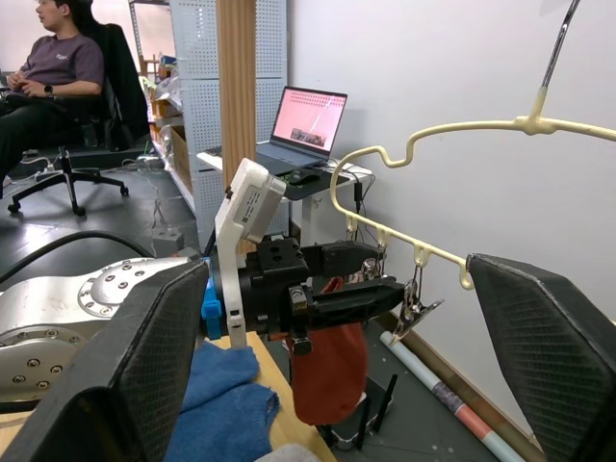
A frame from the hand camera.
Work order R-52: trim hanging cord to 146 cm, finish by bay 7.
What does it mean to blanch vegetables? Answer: Boil briefly, then chill in ice water
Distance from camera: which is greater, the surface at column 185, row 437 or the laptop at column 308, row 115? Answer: The laptop at column 308, row 115.
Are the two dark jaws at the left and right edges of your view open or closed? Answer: Your gripper is open, with its two jaws wide apart.
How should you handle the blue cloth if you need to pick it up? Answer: Pinch a fold and lift gently
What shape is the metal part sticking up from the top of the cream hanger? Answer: A thin rod
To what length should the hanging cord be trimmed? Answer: 146 cm
